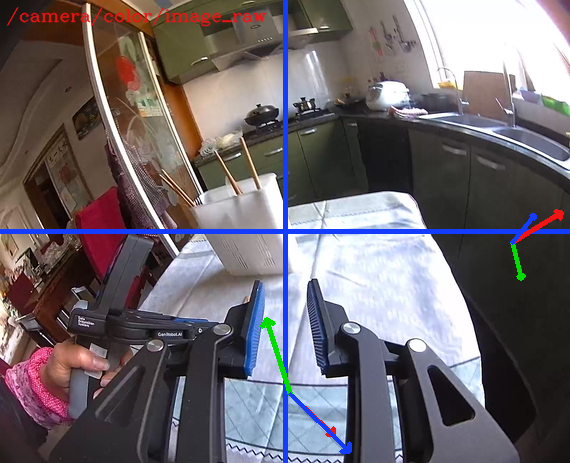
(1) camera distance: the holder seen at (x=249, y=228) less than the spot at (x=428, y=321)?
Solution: No
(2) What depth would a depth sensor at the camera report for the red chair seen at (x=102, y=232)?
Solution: 82.8 cm
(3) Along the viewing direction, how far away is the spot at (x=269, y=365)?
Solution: 23.8 cm
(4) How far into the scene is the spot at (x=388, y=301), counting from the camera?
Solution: 25.9 cm
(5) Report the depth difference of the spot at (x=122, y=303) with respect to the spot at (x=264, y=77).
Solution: -164.1 cm
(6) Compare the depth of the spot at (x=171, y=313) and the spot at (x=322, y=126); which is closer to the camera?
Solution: The spot at (x=171, y=313)
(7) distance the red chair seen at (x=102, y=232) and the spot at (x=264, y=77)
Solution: 197.8 cm
